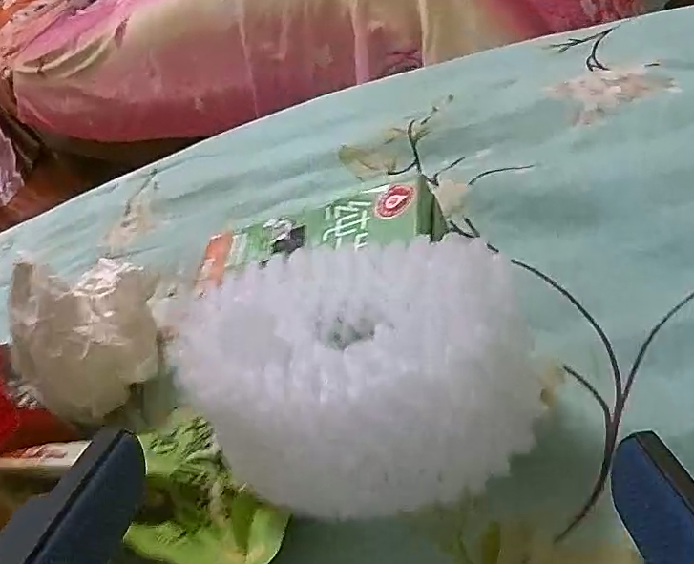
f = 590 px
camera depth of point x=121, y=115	43 inches.
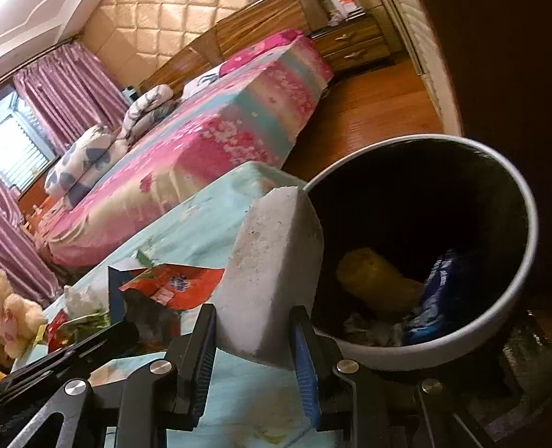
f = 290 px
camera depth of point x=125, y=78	110 inches.
